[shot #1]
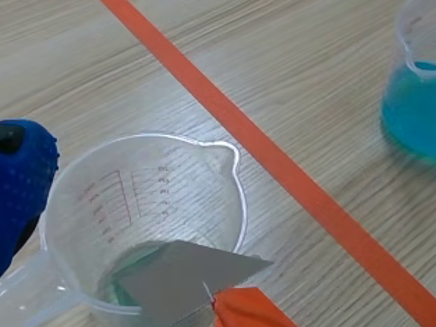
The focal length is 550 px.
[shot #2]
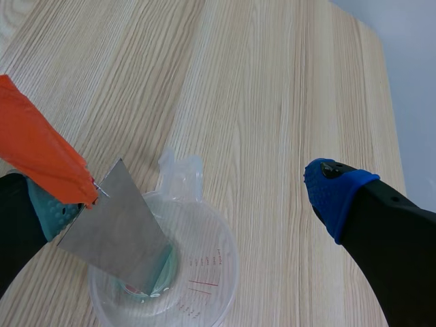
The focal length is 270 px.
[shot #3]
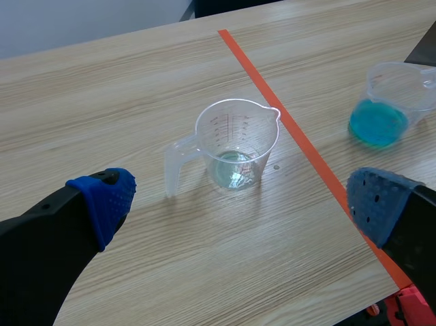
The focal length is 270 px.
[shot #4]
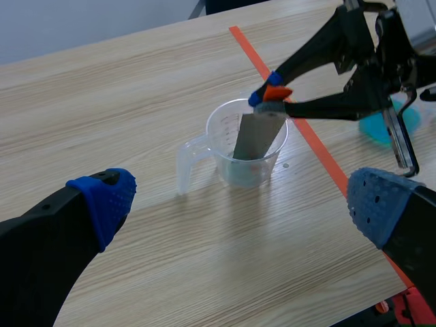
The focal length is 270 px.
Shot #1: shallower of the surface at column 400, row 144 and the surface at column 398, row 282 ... The surface at column 398, row 282.
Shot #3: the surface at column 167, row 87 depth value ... 46.0 centimeters.
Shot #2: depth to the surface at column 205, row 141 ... 30.8 centimeters.
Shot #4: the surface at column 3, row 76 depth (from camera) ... 49.3 centimeters.
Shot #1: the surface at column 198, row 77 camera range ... 42.6 centimeters.
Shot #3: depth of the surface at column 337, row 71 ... 48.9 centimeters.
